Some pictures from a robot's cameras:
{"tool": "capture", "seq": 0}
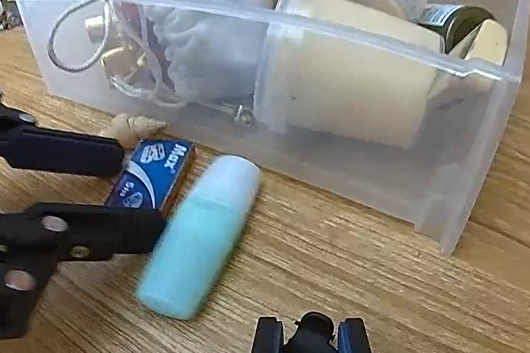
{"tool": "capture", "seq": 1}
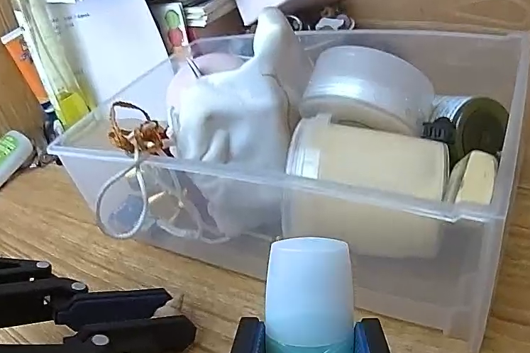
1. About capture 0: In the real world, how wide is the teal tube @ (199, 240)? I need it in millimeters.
27mm
